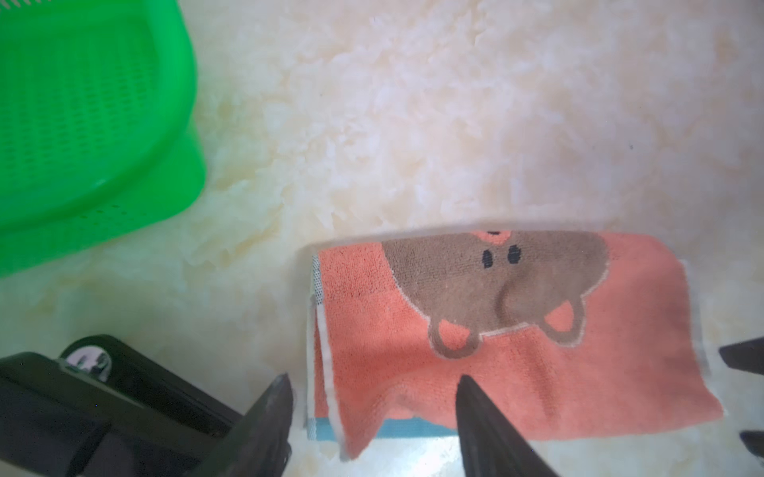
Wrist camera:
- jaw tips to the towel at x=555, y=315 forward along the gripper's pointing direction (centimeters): 7.6
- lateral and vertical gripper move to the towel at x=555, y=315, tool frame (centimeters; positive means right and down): [12.5, 3.6]
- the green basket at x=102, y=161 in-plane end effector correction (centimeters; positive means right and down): [-10.8, -6.5]
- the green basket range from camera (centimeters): 10.8
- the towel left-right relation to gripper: right
